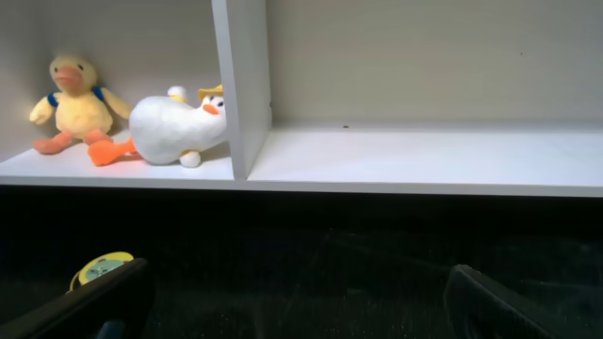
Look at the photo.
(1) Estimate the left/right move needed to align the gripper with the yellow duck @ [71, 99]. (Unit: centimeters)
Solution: To line the gripper up with the yellow duck @ [71, 99], it needs to move 30.5 cm to the left.
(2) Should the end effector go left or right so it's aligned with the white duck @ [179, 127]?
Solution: To line up with the white duck @ [179, 127], the gripper must shift left.
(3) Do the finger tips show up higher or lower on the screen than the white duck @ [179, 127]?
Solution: In the image, the finger tips appear lower than the white duck @ [179, 127].
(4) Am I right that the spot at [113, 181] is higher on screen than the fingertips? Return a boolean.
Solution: True.
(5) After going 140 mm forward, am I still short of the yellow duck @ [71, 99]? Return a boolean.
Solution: True
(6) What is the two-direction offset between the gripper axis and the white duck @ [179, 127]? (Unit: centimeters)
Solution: In the gripper's frame, pointing the fingers straight at the white duck @ [179, 127] calls for a shift of 13.5 cm to the left and 4.2 cm down.
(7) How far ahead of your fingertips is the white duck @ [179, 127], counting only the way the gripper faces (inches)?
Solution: Projected onto the approach axis, the distance from the fingertips to the white duck @ [179, 127] comes to 9.5 in.
